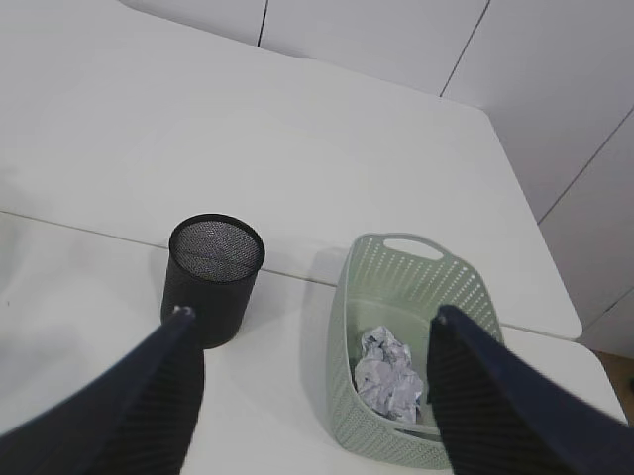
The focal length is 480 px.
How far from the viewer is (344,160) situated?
0.765 metres

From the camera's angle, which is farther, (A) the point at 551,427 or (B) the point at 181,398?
(B) the point at 181,398

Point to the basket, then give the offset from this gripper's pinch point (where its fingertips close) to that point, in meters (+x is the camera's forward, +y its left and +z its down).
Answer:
(343, 396), offset (0.265, -0.020, 0.115)

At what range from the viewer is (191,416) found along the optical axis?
107 mm

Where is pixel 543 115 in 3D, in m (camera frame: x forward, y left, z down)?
(1.077, -0.493, -0.227)

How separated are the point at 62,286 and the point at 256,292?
0.187 meters

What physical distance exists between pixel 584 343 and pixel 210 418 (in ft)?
5.323

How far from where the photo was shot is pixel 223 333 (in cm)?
45.7

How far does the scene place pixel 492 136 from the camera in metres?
0.971

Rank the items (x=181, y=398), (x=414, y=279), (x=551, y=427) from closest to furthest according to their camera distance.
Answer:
(x=551, y=427) → (x=181, y=398) → (x=414, y=279)

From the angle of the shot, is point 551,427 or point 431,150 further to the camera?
point 431,150

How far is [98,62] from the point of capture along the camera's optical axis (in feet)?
2.492

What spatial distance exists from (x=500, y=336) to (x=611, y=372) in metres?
1.442

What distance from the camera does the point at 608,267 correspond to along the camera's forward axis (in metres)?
1.396

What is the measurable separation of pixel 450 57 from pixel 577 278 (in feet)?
2.758

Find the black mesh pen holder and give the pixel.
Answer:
[211,276]

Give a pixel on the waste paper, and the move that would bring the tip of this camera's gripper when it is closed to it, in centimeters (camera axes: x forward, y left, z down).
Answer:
[389, 373], offset (32.8, -6.6, 11.8)

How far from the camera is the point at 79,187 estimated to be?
0.566 m

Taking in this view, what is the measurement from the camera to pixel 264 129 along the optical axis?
76.5 cm

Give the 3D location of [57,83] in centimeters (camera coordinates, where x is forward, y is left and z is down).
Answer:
(69.3, 36.9, -19.1)
